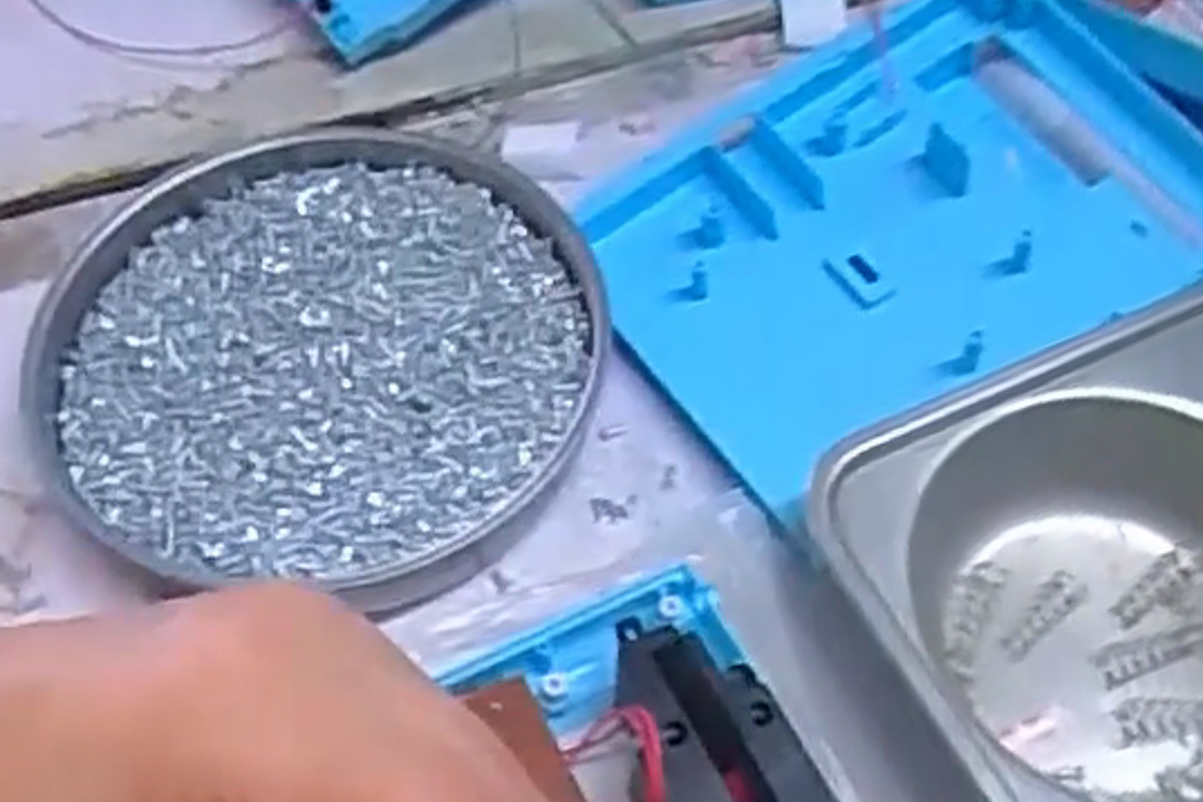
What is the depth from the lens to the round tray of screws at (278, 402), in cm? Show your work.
Opposite edges: (22, 372), (603, 372)
True span across the view ≈ 14.6 cm
Span in the image = 603 − 22 = 581 px
Focal length ≈ 1430 px
Distance = focal length × true span ÷ span in the image = 1430 × 14.6 ÷ 581 = 35.9 cm
